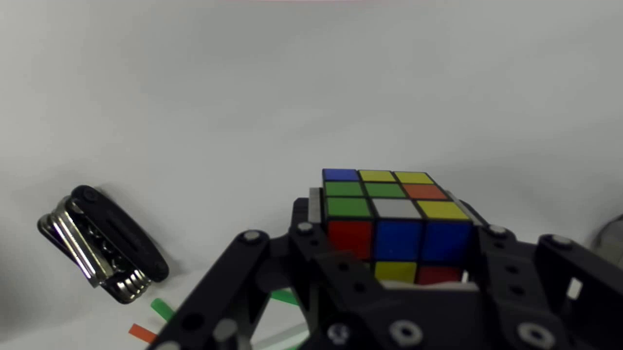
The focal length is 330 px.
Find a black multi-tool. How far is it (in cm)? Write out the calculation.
Pixel: (104, 243)
Edge pixels: (61, 199), (147, 288)
Span in pixels = sqrt((147 - 61)^2 + (288 - 199)^2) = 124 px
Actual span ≈ 8.7 cm
Distance = focal length * actual span / span in pixels = 330 * 8.7 / 124 = 23.2 cm
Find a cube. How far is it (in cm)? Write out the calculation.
Pixel: (396, 209)
Edge pixels: (322, 222), (473, 230)
Span in pixels = sqrt((473 - 322)^2 + (230 - 222)^2) = 151 px
Actual span ≈ 5.6 cm
Distance = focal length * actual span / span in pixels = 330 * 5.6 / 151 = 12.2 cm
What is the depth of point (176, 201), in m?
0.25
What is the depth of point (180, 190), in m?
0.24
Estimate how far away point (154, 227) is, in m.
0.26
